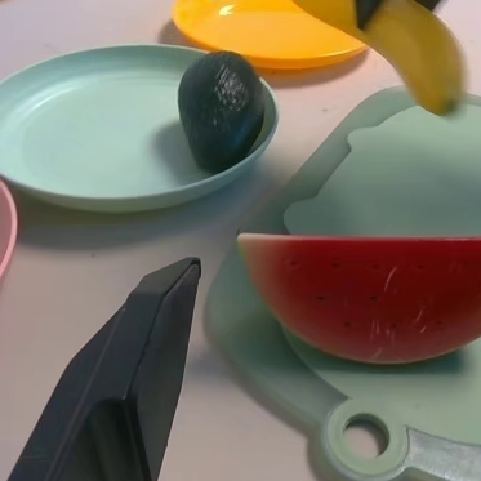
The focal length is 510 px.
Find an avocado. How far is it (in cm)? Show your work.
Position in the image: (219, 88)
Edge pixels: (182, 123), (263, 96)
Size in the image = sqrt((263 - 182)^2 + (123 - 96)^2) = 85 px
Real size ≈ 5.9 cm
Depth = focal length * real size / size in the image = 510 * 5.9 / 85 = 35.4 cm
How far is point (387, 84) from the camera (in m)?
0.454
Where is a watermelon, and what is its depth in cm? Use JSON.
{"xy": [366, 299], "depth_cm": 21.5}
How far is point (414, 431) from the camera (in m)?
0.217
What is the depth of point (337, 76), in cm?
45.8
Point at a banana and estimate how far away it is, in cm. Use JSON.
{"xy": [402, 32], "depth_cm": 28.1}
